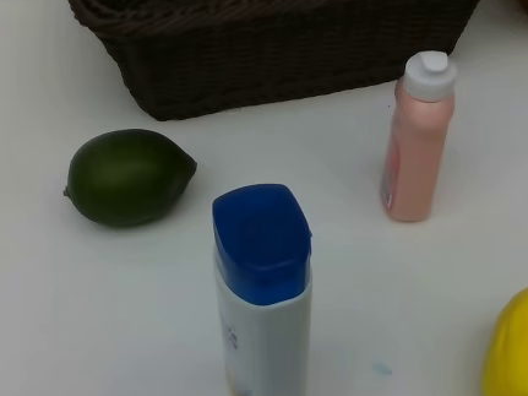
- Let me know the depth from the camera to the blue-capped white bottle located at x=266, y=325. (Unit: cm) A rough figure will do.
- 27 cm
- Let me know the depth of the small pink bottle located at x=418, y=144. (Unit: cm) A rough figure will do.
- 43 cm
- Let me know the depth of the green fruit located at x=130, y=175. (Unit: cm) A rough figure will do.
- 45 cm
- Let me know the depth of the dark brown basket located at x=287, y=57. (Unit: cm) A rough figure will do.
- 51 cm
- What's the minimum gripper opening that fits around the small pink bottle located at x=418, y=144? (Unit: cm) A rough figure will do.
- 3 cm
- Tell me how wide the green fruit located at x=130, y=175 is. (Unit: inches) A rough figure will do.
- 3 in
